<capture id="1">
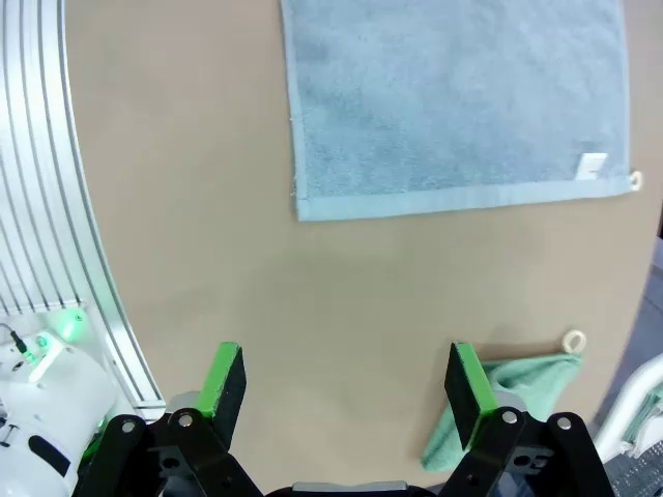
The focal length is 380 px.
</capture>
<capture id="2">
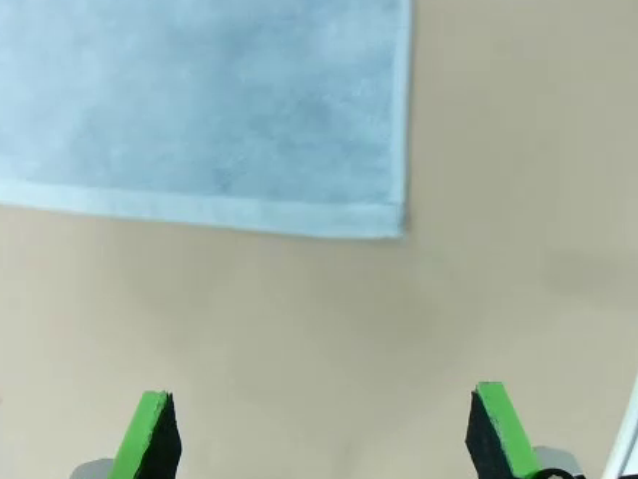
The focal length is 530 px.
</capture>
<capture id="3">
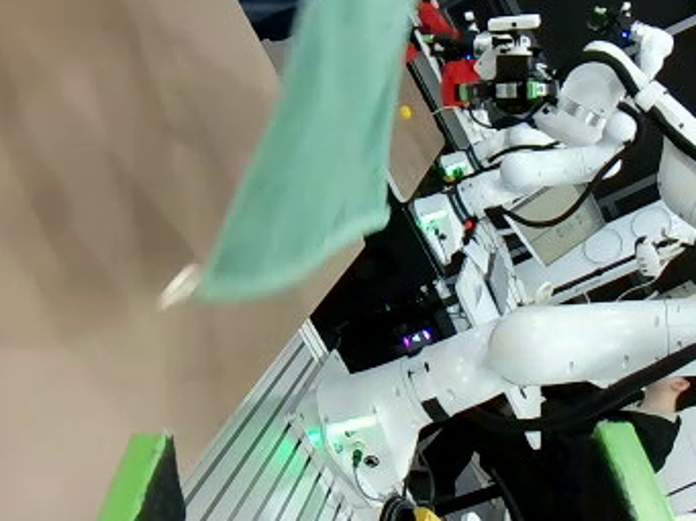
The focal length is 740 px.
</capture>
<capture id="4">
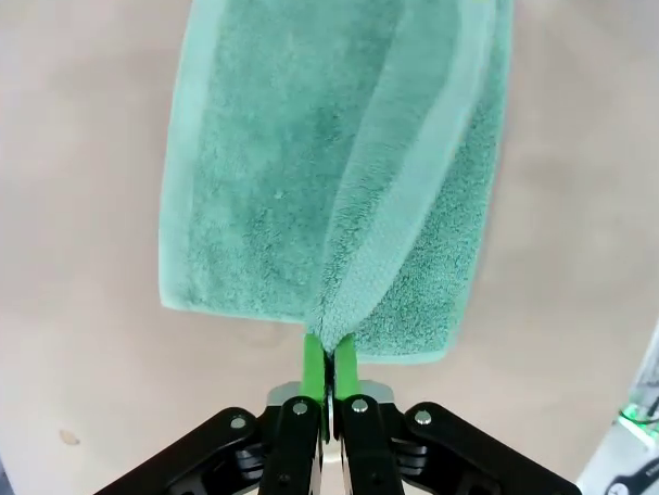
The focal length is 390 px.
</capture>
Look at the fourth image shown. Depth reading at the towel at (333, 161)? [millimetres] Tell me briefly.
214 mm, roughly.
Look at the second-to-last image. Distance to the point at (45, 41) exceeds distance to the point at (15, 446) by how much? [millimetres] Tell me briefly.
Roughly 205 mm.
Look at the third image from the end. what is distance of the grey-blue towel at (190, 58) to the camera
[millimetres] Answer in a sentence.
It's about 292 mm away.
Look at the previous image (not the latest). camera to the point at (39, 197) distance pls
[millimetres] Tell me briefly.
Close to 555 mm.
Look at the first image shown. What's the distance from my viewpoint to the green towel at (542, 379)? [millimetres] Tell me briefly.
361 mm, roughly.
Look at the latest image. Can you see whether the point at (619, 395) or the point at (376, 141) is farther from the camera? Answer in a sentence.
That would be the point at (619, 395).
